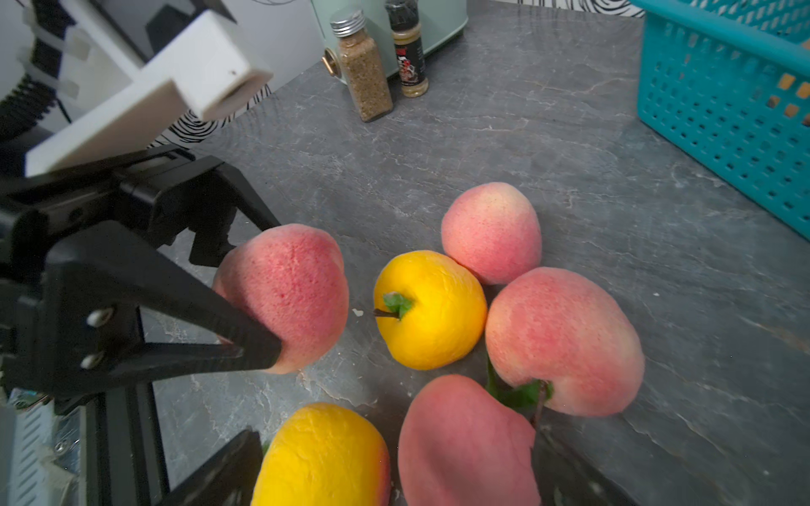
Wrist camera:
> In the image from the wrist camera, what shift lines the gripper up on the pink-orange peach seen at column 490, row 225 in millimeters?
right 62; up 17
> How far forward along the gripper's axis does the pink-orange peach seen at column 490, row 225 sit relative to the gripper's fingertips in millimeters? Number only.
117
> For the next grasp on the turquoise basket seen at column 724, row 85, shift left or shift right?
right
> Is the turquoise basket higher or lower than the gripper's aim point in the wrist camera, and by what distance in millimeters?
up 97
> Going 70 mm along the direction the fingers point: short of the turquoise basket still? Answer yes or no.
Yes
